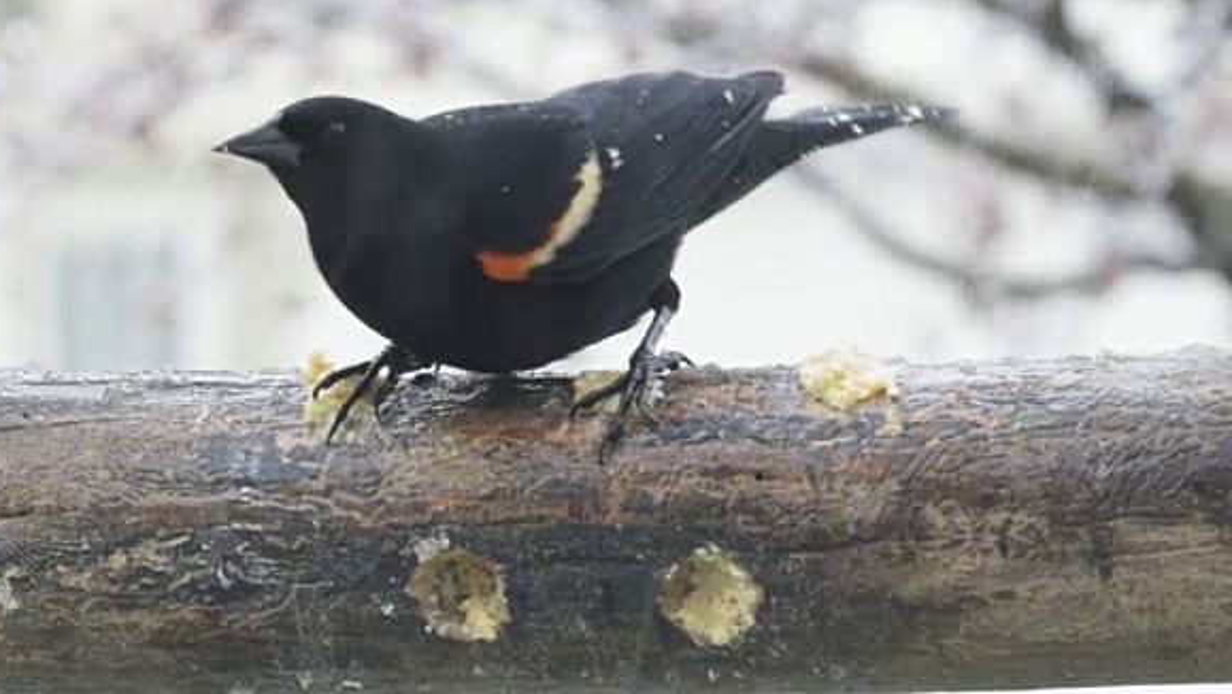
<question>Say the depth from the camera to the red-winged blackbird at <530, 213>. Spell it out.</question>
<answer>thirty-four inches</answer>
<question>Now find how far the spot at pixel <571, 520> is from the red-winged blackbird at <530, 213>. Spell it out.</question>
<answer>four inches</answer>
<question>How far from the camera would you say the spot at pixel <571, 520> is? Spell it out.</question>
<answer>thirty-one inches</answer>
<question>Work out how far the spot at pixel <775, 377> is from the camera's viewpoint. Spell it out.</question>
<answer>thirty-three inches</answer>
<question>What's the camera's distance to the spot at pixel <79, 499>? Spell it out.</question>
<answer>thirty-two inches</answer>
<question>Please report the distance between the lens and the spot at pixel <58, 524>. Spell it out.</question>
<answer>thirty-two inches</answer>
